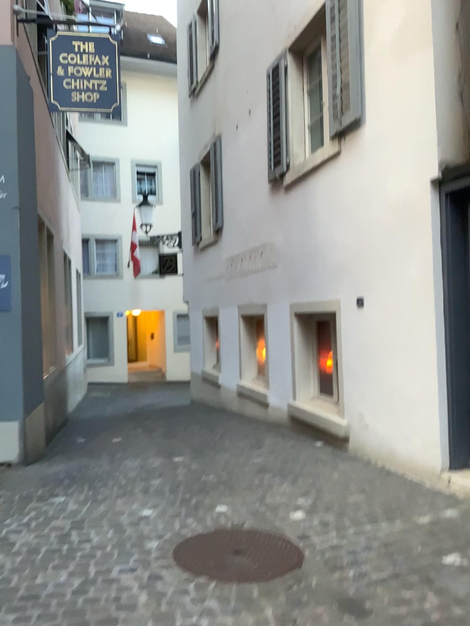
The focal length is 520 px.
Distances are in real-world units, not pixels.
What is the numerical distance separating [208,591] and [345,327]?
9.85 feet

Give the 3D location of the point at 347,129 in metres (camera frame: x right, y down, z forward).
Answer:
(1.04, -1.61, 4.77)

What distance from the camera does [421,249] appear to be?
3777mm

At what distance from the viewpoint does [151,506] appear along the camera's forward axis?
3566 mm

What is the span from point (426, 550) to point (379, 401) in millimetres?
1671

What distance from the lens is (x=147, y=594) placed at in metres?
2.34

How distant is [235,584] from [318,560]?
511 mm

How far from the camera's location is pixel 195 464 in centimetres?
471

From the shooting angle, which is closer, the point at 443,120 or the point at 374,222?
the point at 443,120

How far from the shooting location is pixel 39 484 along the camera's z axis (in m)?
4.02

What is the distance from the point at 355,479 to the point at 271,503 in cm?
78

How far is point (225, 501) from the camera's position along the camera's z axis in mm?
3707

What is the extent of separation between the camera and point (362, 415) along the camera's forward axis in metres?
4.63

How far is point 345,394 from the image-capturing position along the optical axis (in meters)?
4.95

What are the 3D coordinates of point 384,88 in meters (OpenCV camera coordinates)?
(1.20, -1.74, 4.18)

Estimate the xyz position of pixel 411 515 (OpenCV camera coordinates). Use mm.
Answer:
(1093, 1294, 3225)

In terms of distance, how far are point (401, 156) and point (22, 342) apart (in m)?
3.57

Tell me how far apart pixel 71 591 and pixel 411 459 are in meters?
2.59

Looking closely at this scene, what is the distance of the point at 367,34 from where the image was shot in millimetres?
4426
